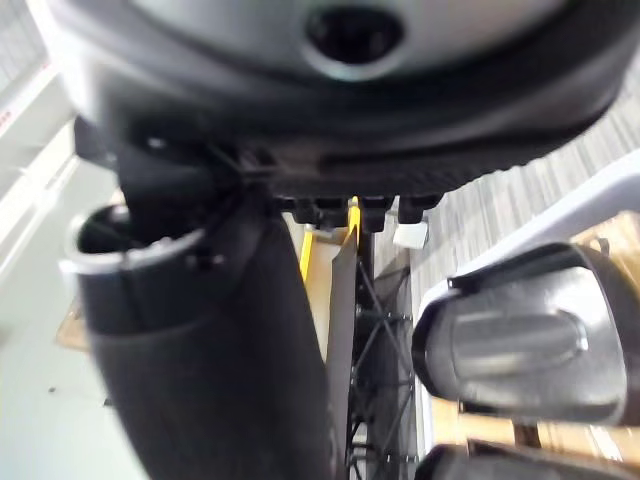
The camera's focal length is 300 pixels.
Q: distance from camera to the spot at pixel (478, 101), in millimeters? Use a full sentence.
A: From where the picture was taken, the spot at pixel (478, 101) is about 46 millimeters away.
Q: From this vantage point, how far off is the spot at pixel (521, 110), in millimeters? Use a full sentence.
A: The z-distance from the camera to the spot at pixel (521, 110) is 48 millimeters.
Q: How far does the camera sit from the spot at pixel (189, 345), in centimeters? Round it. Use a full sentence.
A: In camera coordinates, the spot at pixel (189, 345) has a depth of 5 centimeters.
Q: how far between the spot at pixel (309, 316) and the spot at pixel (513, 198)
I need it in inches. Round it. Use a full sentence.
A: The 3D distance between the spot at pixel (309, 316) and the spot at pixel (513, 198) comes to 46 inches.
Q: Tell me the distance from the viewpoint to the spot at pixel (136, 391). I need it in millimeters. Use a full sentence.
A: Looking through the camera, the spot at pixel (136, 391) is about 52 millimeters away.
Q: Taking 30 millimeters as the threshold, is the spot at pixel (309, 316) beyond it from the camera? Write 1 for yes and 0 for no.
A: 1
